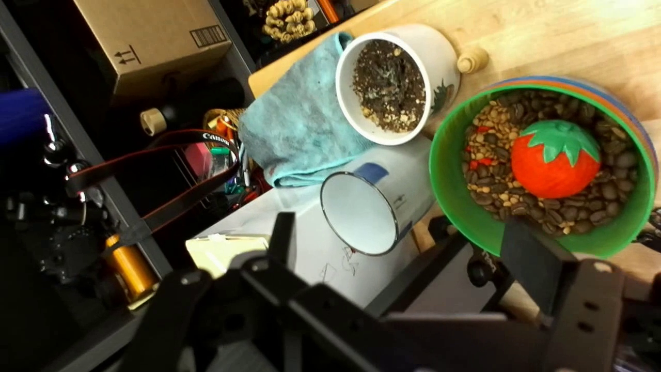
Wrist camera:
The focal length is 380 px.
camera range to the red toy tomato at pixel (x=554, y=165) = 20.6cm
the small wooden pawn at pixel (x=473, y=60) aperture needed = 2.4cm
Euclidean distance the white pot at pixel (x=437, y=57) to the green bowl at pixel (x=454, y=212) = 10.9cm
